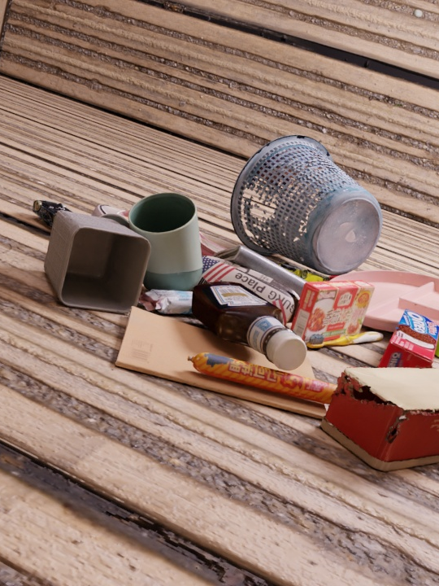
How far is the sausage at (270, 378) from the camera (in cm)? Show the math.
Edge pixels: (188, 359), (332, 395)
True span across the view ~ 14.4 cm
Span in pixels = sqrt((332 - 188)**2 + (395 - 359)**2) = 148 px
Focal length ~ 750 px
Distance from the camera = focal length * true span / span in pixels = 750 * 14.4 / 148 = 73.0 cm
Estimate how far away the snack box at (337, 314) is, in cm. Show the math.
Edge pixels: (295, 313), (366, 313)
True span across the view ~ 9.3 cm
Span in pixels = 366 - 295 = 71 px
Distance from the camera = focal length * true span / span in pixels = 750 * 9.3 / 71 = 98.2 cm
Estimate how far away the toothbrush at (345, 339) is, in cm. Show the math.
Edge pixels: (308, 344), (383, 335)
True span across the view ~ 10.0 cm
Span in pixels = sqrt((383 - 308)**2 + (344 - 335)**2) = 76 px
Distance from the camera = focal length * true span / span in pixels = 750 * 10.0 / 76 = 98.7 cm
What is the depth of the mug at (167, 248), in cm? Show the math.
Edge pixels: (164, 192), (165, 289)
True span across the view ~ 12.1 cm
Span in pixels = sqrt((165 - 164)**2 + (289 - 192)**2) = 97 px
Distance from the camera = focal length * true span / span in pixels = 750 * 12.1 / 97 = 93.6 cm
